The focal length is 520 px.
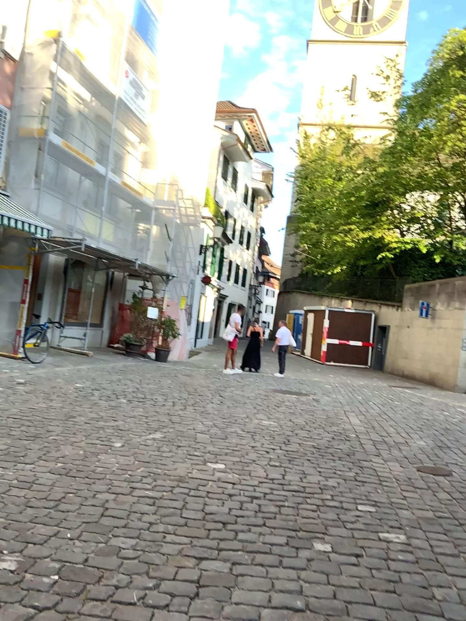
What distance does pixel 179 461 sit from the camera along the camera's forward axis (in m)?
4.21

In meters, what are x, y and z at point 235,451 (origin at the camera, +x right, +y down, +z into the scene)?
(0.03, 1.35, 4.74)

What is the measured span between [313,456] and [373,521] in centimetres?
169

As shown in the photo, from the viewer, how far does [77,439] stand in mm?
4441

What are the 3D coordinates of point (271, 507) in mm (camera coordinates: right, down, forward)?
(259, 1325, 3369)

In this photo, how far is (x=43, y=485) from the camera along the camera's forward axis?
3451mm

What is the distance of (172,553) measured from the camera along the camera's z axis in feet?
8.54

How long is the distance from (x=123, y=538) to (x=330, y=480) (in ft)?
6.41

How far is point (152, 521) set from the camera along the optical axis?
2982 millimetres

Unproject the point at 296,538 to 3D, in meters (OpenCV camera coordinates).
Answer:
(0.36, 1.31, 2.88)

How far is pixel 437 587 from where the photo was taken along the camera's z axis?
2508 millimetres

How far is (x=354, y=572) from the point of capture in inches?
101

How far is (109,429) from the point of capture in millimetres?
4801

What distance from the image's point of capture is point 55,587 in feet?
7.27
